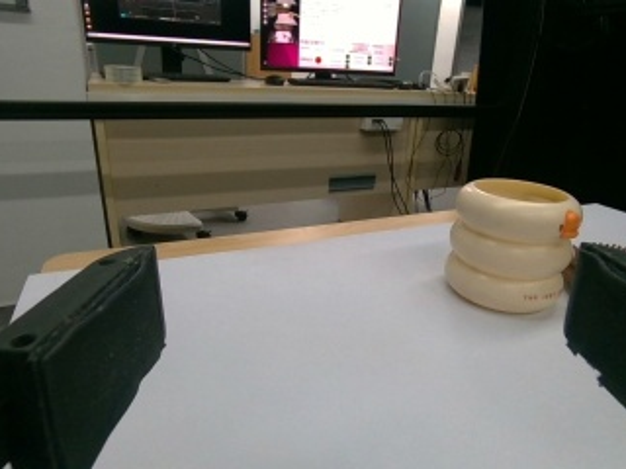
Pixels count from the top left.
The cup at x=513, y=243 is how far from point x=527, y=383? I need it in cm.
11.3 centimetres

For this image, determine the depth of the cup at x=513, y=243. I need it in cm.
34.2 centimetres

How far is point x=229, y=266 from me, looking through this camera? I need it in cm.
43.0 centimetres

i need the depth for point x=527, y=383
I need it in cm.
28.0 centimetres

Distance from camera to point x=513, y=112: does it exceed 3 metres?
No

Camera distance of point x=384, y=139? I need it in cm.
169.5 centimetres

